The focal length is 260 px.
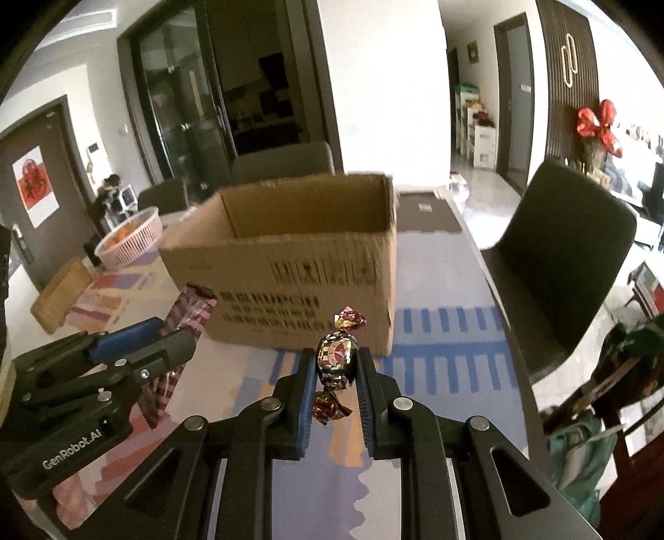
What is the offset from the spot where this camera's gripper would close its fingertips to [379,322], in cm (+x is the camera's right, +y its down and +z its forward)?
(3.7, -0.5, 9.1)

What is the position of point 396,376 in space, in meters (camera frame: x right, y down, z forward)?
(0.062, 0.093, 0.246)

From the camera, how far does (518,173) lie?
2394 mm

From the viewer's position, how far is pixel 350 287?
0.197m

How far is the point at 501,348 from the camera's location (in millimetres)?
243

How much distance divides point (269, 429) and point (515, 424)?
0.793 feet

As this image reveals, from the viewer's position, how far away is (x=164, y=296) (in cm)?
40.3

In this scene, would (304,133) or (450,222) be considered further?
(304,133)

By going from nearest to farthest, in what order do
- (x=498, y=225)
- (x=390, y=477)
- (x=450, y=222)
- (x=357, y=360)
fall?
(x=357, y=360) → (x=390, y=477) → (x=450, y=222) → (x=498, y=225)

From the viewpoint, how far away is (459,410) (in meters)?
0.205

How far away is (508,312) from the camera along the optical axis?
21.01 inches

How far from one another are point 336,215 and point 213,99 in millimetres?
1599

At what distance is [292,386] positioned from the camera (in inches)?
3.36

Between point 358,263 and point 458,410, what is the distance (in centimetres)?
17.2

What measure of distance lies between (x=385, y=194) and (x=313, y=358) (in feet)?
0.762

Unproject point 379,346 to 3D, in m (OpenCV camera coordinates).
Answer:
(0.044, 0.060, 0.248)

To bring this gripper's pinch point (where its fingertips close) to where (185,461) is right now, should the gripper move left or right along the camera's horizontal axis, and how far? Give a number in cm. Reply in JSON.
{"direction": "left", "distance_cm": 4.0}

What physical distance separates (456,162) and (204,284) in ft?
12.258

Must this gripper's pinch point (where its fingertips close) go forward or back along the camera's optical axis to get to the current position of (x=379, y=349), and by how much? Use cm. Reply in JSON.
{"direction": "forward", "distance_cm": 12.3}

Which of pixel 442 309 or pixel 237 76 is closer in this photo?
pixel 442 309

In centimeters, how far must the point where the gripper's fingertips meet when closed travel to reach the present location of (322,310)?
9.4

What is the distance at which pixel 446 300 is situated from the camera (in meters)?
0.310

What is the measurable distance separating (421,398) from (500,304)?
6.74 inches

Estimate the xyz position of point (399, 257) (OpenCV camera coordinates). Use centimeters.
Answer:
(9.9, -4.5, 39.2)

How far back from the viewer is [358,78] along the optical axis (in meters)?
0.955

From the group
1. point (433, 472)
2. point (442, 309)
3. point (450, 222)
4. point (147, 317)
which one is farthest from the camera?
point (450, 222)
